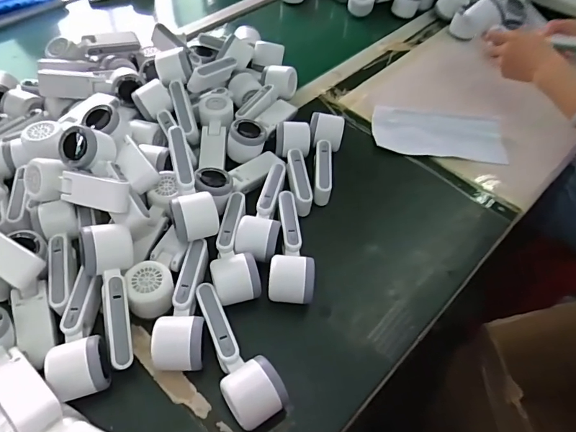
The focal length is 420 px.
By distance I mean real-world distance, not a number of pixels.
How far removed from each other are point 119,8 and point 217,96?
0.573 m

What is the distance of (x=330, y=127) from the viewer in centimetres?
68.7

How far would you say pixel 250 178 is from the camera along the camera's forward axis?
0.638 m

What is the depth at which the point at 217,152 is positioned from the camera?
0.671 meters

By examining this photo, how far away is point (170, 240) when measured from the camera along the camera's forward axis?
55.5cm

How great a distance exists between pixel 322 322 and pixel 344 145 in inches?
13.80

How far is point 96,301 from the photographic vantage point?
49.8cm

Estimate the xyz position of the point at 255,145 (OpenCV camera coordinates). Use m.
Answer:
(-0.052, -0.110, 0.664)

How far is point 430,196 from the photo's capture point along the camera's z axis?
2.080ft

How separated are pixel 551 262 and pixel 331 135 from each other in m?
0.553

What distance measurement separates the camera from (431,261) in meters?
0.599

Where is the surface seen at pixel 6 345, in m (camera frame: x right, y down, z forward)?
(-0.302, 0.138, 0.438)

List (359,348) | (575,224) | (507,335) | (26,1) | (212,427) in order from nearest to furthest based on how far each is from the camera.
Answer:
(212,427) → (359,348) → (575,224) → (26,1) → (507,335)

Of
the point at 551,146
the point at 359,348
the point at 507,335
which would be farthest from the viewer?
the point at 507,335

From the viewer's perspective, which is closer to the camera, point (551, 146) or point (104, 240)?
point (104, 240)

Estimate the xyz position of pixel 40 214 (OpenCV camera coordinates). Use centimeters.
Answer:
(-32.5, -0.2, 53.9)

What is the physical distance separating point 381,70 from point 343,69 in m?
0.079

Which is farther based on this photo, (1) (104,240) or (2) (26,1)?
(2) (26,1)

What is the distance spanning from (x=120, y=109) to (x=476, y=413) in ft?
2.568

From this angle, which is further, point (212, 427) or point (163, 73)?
point (163, 73)

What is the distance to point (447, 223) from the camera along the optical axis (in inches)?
23.85

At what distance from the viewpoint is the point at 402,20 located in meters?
1.043

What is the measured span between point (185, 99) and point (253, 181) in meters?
0.189
